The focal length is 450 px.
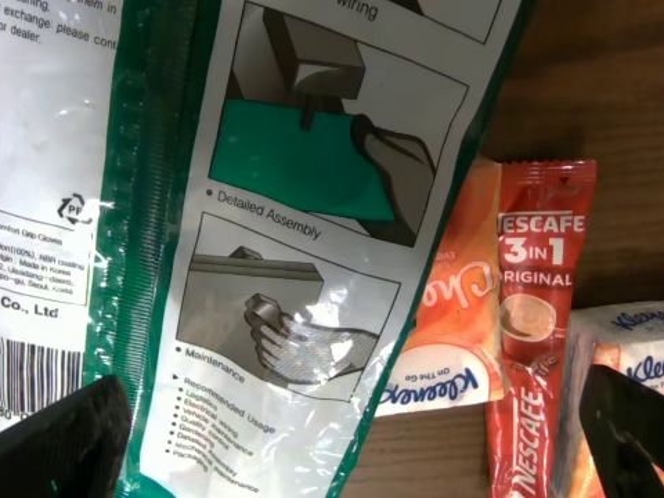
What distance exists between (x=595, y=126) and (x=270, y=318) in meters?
0.116

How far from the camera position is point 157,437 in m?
0.140

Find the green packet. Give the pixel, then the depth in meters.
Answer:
[183,208], 0.109 meters

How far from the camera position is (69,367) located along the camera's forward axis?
131 mm

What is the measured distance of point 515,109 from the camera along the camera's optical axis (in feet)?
0.440

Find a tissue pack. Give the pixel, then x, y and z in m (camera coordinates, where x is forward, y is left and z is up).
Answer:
[655, 361], at (0.138, -0.102, -0.036)

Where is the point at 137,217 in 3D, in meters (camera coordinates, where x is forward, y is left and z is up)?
(0.112, 0.048, 0.008)

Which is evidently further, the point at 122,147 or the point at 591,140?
the point at 591,140

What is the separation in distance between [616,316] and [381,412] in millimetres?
86

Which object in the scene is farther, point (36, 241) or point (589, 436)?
point (36, 241)

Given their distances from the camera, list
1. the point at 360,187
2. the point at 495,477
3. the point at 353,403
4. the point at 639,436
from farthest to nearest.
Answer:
the point at 495,477, the point at 353,403, the point at 360,187, the point at 639,436

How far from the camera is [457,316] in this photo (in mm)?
124

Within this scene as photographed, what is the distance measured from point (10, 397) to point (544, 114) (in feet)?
0.598

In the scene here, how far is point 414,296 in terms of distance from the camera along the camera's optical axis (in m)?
0.109

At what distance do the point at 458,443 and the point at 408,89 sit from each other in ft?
0.473

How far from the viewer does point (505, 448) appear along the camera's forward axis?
0.165m

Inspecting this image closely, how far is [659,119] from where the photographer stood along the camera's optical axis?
0.139 metres

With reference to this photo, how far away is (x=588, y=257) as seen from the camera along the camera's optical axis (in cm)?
15.3

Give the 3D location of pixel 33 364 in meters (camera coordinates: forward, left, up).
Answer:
(0.130, 0.085, -0.033)

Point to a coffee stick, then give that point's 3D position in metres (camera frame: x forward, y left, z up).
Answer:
(537,318), at (0.144, -0.067, -0.023)
